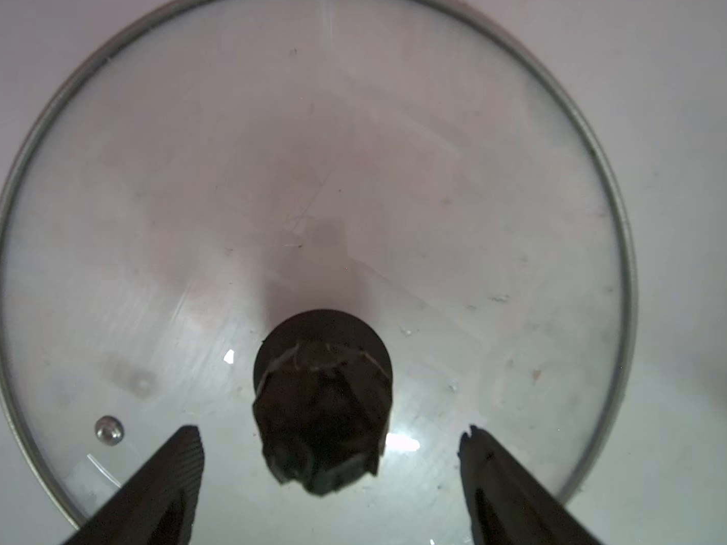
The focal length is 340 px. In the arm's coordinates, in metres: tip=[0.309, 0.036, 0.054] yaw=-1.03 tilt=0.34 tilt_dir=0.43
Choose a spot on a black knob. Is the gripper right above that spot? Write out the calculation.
Black knob: pixel (322, 399)
Where the gripper would land: (333, 450)
Offset right in the image: about -0.002 m
Offset up in the image: about 0.018 m
Image right, in the arm's axes = (cos(yaw), sin(yaw)) = (cos(-1.03), sin(-1.03)) = (0.515, -0.857)
Image up, in the arm's axes = (-sin(yaw), cos(yaw)) = (0.857, 0.515)
Move = offset right * image right + offset up * image up = -0.002 * (0.515, -0.857) + 0.018 * (0.857, 0.515) = (0.014, 0.011) m
New position = tip + move = (0.309, 0.036) + (0.014, 0.011) = (0.323, 0.047) m
Distance to move = sqrt(0.014^2 + 0.011^2) = 0.018 m
Lined up (within 0.02 m)? 0.018 < 0.02, so yes
